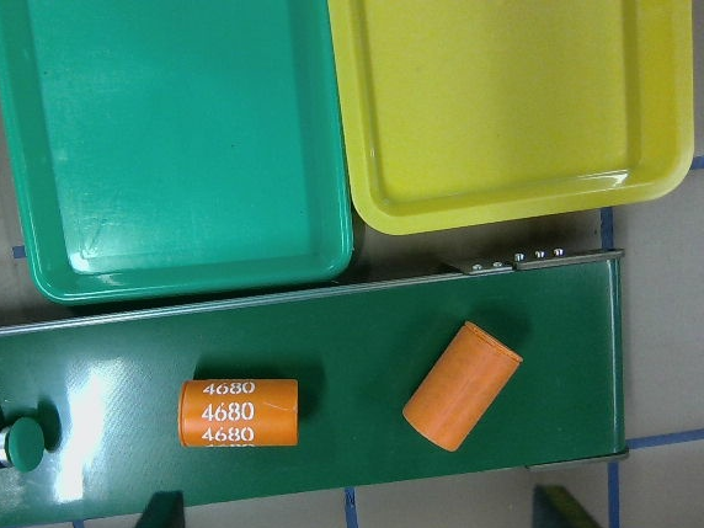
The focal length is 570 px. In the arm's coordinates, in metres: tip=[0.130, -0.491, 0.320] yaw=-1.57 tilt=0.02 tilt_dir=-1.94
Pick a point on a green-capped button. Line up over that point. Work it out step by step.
Green-capped button: at (24, 443)
Where the gripper would land: (325, 334)
Error right in the picture: about -0.216 m
Error up in the picture: about -0.071 m
Picture right, in the arm's axes = (cos(yaw), sin(yaw)) = (cos(-1.57), sin(-1.57)) = (0.001, -1.000)
Picture up, in the arm's axes = (-sin(yaw), cos(yaw)) = (1.000, 0.001)
Move = error right * picture right + error up * picture up = -0.216 * (0.001, -1.000) + (-0.071) * (1.000, 0.001) = (-0.071, 0.216) m
New position = tip + move = (0.130, -0.491) + (-0.071, 0.216) = (0.059, -0.275) m
Distance to move = sqrt((-0.071)^2 + 0.216^2) = 0.227 m
Lined up before the move (within 0.02 m)? 0.227 >= 0.02, so no
